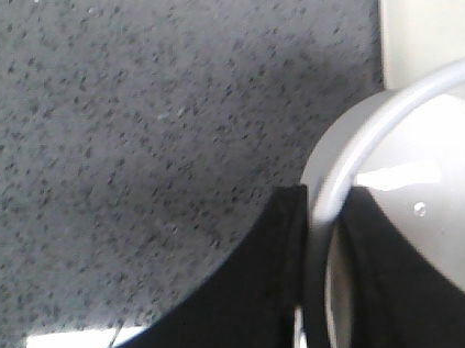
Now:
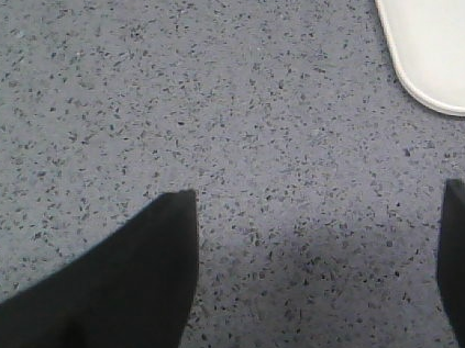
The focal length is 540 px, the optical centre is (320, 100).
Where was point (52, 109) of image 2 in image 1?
[9, 72]
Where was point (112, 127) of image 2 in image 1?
[76, 103]
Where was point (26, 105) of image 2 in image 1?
out of view
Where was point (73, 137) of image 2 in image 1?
[33, 110]
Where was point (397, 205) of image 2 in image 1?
hidden
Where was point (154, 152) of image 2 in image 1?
[121, 136]
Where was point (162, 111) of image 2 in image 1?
[131, 90]
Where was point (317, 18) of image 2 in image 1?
out of view
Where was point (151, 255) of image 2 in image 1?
on the gripper
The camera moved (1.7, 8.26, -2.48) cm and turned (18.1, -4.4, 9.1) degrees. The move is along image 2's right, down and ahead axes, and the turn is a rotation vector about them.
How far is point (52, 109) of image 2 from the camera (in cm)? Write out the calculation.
In image 1: (9, 72)
Lens distortion: small
Without the rotation = (9, 72) rotated by (-18.1, 4.4, -9.1) degrees = (62, 291)
Parallax in y = 291 − 109 = 182 px
Pixels from centre = 291 − 100 = 191 px
Depth = (focal length × move down − pixels from centre × move ahead) ÷ parallax = (540 × 8.26 − 191 × (-2.48)) ÷ 182 = (4460.4 − (-473.68)) ÷ 182 = 4934.08 ÷ 182 = 27.1 cm
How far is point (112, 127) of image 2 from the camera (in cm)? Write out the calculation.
In image 1: (76, 103)
Lens distortion: small
Without the rotation = (76, 103) rotated by (-18.1, 4.4, -9.1) degrees = (128, 314)
Parallax in y = 314 − 127 = 187 px
Pixels from centre = 314 − 100 = 214 px
Depth = (focal length × move down − pixels from centre × move ahead) ÷ parallax = (540 × 8.26 − 214 × (-2.48)) ÷ 187 = (4460.4 − (-530.72)) ÷ 187 = 4991.12 ÷ 187 = 26.7 cm
